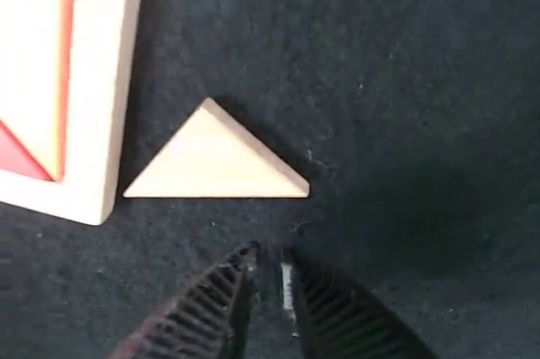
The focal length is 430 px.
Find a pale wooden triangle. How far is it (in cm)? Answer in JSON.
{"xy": [217, 158], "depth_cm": 10.9}
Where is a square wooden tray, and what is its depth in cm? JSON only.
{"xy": [102, 88], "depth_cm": 10.5}
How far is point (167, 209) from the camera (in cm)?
12.6
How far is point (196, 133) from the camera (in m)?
0.106
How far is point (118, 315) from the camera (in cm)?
14.6
